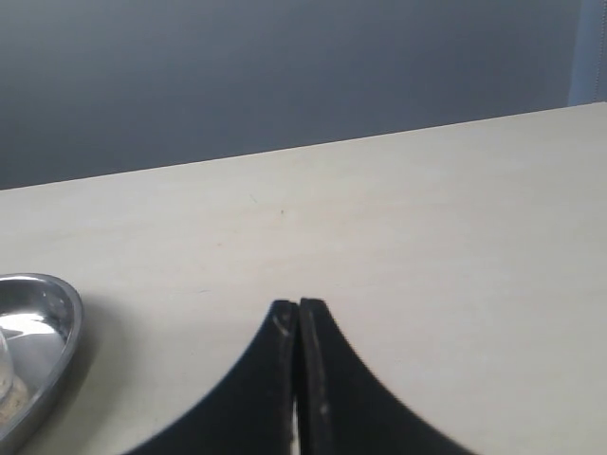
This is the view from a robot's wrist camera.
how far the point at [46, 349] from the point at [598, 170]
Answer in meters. 0.51 m
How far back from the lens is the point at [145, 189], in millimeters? 584 mm
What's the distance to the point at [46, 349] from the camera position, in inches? 14 in
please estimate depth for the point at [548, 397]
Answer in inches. 11 in
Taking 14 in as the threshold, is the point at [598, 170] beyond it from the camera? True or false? true
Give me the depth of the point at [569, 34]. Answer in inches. 32 in
